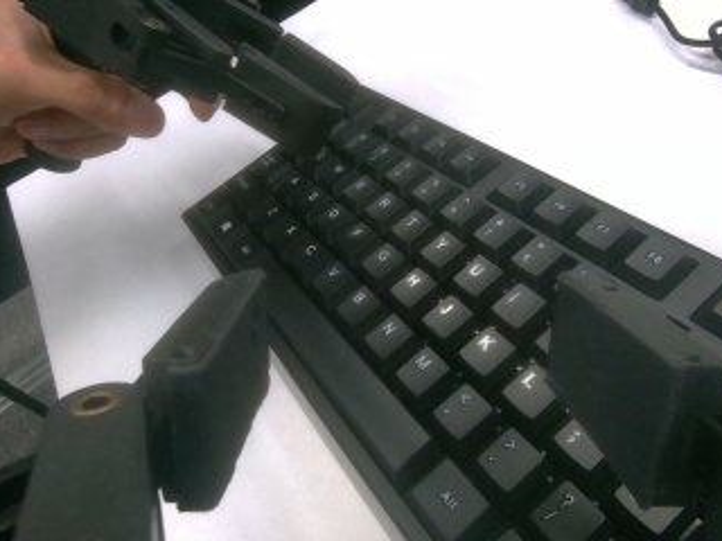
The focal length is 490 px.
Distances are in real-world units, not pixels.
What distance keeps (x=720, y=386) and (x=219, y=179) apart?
28.1 centimetres

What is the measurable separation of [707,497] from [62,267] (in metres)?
0.322

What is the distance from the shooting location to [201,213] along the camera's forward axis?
0.838 ft

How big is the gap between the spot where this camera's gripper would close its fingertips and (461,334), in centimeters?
5.8

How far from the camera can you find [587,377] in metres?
0.086

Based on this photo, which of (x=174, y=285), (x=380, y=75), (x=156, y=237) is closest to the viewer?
(x=174, y=285)

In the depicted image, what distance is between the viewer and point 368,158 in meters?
0.233

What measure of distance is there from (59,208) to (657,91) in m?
0.369

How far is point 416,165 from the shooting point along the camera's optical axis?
0.220 metres

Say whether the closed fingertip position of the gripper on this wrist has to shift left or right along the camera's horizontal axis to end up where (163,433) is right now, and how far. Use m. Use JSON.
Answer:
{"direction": "left", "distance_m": 0.037}

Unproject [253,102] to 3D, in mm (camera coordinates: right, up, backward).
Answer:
(-39, 62, -180)

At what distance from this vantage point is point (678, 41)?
0.245m

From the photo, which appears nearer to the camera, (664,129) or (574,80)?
(664,129)

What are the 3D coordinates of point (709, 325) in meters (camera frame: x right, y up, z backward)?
(0.101, -0.016, -0.140)

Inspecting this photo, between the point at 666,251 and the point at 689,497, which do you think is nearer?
the point at 689,497

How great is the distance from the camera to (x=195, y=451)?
0.069 metres

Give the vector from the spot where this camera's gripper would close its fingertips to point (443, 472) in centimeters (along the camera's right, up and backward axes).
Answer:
(1.3, -5.0, -2.5)

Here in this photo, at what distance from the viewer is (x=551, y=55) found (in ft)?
0.919

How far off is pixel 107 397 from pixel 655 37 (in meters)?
0.311

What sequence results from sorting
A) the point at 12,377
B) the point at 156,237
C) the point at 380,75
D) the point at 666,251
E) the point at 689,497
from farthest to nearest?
the point at 12,377 > the point at 380,75 > the point at 156,237 > the point at 666,251 > the point at 689,497

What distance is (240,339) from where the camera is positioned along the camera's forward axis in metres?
0.082

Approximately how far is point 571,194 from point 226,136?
0.233 m

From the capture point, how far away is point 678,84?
0.234m

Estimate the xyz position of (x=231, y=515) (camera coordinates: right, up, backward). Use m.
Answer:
(-0.045, -0.085, -0.169)

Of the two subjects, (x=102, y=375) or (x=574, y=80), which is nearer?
(x=102, y=375)

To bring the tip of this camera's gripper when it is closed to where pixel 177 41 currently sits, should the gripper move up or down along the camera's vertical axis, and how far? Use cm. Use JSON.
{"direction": "up", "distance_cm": 8.4}

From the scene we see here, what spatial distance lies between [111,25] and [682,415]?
0.594 ft
